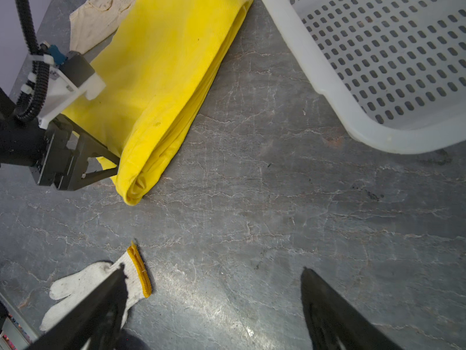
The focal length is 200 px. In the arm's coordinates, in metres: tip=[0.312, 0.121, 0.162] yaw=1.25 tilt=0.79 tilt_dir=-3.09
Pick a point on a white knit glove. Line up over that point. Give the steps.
White knit glove: pixel (81, 288)
Spot straight below the gripper: (254, 251)
Gap right in the picture ≈ -0.266 m
Gap up in the picture ≈ -0.062 m
Picture right, in the arm's axes = (cos(yaw), sin(yaw)) = (cos(1.25), sin(1.25)) = (0.315, 0.949)
Picture up, in the arm's axes = (-sin(yaw), cos(yaw)) = (-0.949, 0.315)
Move = gap right · picture right + gap up · picture up = -0.266 · (0.315, 0.949) + (-0.062) · (-0.949, 0.315) = (-0.025, -0.272) m
Goal = tip + move = (0.312, 0.121) + (-0.025, -0.272) = (0.287, -0.151) m
Distance to move = √((-0.025)² + (-0.272)²) = 0.273 m
Lined up before moving (within 0.02 m)? 0.273 ≥ 0.02, so no
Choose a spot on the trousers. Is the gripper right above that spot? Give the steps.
Trousers: pixel (166, 76)
Spot straight below the gripper: (254, 251)
Gap right in the picture ≈ -0.119 m
Gap up in the picture ≈ 0.235 m
Picture right, in the arm's axes = (cos(yaw), sin(yaw)) = (cos(1.25), sin(1.25)) = (0.315, 0.949)
Picture up, in the arm's axes = (-sin(yaw), cos(yaw)) = (-0.949, 0.315)
Move = gap right · picture right + gap up · picture up = -0.119 · (0.315, 0.949) + 0.235 · (-0.949, 0.315) = (-0.260, -0.039) m
Goal = tip + move = (0.312, 0.121) + (-0.260, -0.039) = (0.052, 0.082) m
Distance to move = √((-0.260)² + (-0.039)²) = 0.263 m
Lined up (within 0.02 m)? 0.263 ≥ 0.02, so no
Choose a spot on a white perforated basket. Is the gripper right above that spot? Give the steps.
White perforated basket: pixel (384, 76)
Spot straight below the gripper: (254, 251)
Gap right in the picture ≈ 0.152 m
Gap up in the picture ≈ 0.178 m
Picture right, in the arm's axes = (cos(yaw), sin(yaw)) = (cos(1.25), sin(1.25)) = (0.315, 0.949)
Picture up, in the arm's axes = (-sin(yaw), cos(yaw)) = (-0.949, 0.315)
Move = gap right · picture right + gap up · picture up = 0.152 · (0.315, 0.949) + 0.178 · (-0.949, 0.315) = (-0.121, 0.200) m
Goal = tip + move = (0.312, 0.121) + (-0.121, 0.200) = (0.191, 0.321) m
Distance to move = √((-0.121)² + 0.200²) = 0.234 m
Lined up (within 0.02 m)? 0.234 ≥ 0.02, so no
